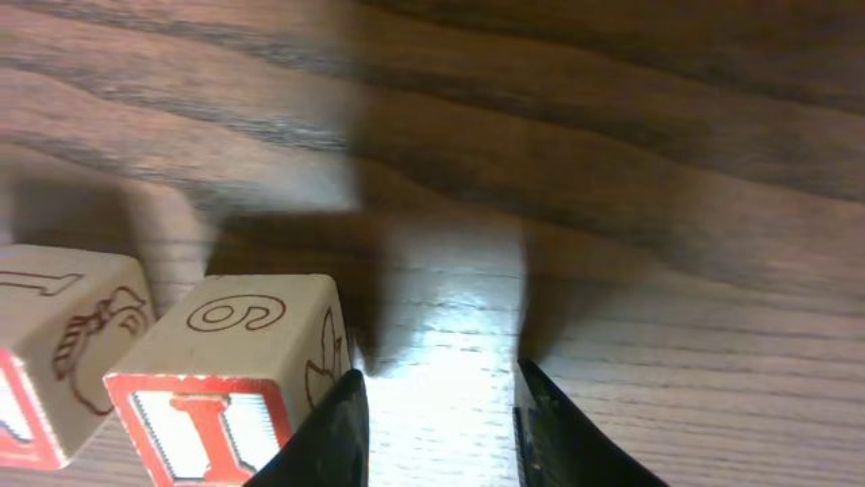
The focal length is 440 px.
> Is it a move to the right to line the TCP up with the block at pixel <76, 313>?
no
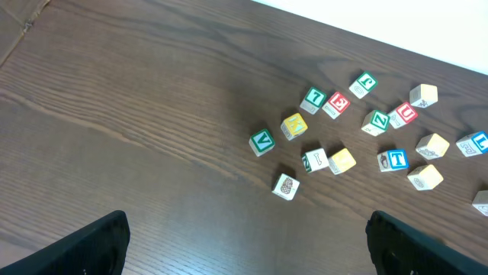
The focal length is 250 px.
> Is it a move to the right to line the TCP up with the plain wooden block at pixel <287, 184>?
yes
